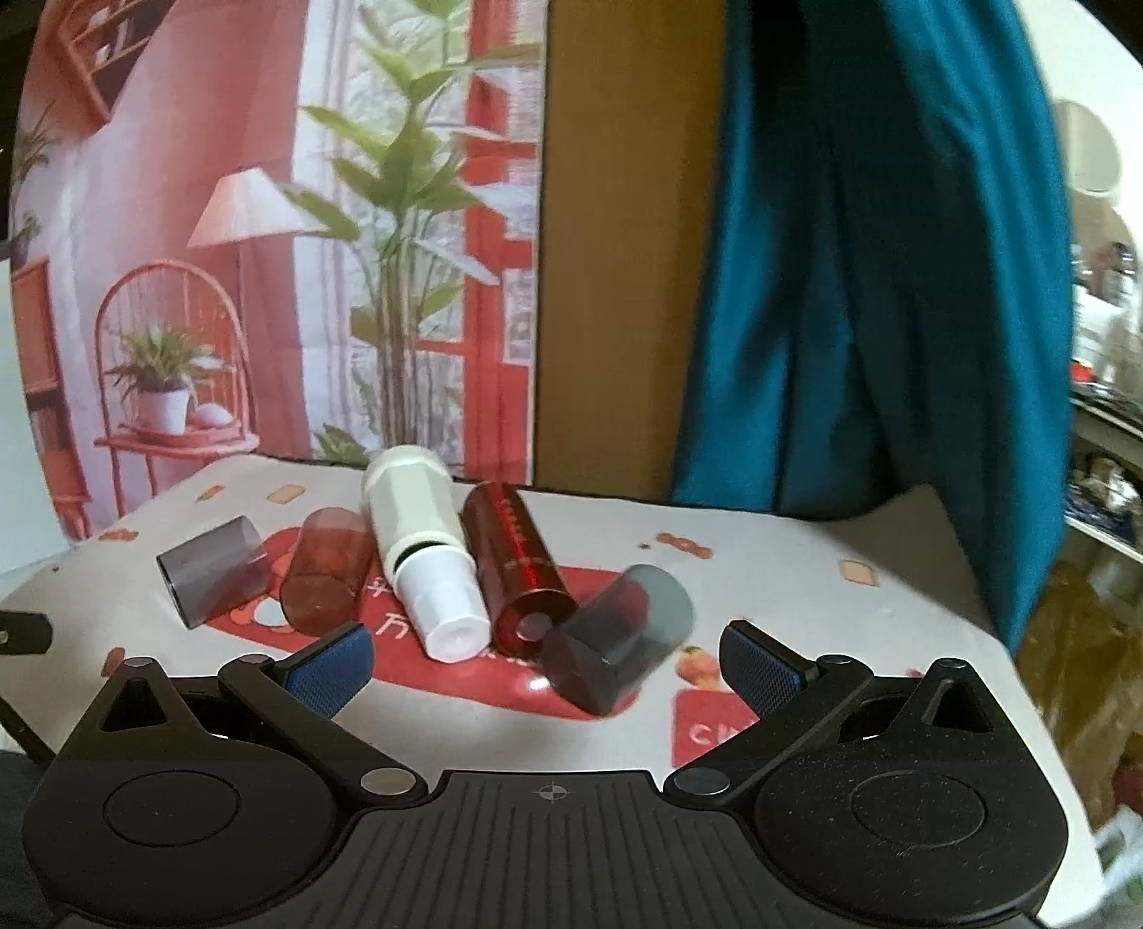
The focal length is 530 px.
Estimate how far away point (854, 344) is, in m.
0.441
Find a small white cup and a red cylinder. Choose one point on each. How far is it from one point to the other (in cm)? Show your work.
Small white cup: pixel (434, 582), depth ≈ 37.0 cm
Red cylinder: pixel (529, 601), depth ≈ 36.3 cm
Gap across the image ≈ 6.9 cm
Depth gap = 37.0 - 36.3 = 0.7 cm
Distance = √(gap across the image² + depth gap²) = √(6.9² + 0.7²) = 6.9 cm
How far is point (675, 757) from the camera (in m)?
0.301
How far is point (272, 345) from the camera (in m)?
0.789
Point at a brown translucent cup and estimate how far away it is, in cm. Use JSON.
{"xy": [319, 594], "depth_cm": 36.5}
